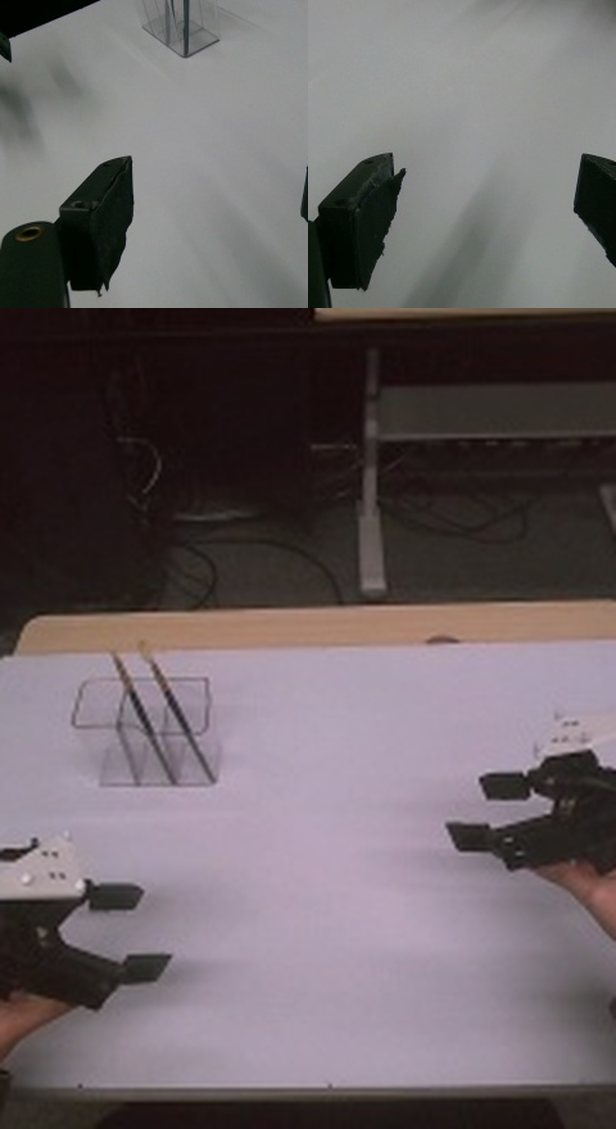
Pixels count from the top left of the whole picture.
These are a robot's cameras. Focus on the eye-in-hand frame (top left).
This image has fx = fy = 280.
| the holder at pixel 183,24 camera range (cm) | 31.9 |
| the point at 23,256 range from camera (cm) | 6.3 |
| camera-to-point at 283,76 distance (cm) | 27.9 |
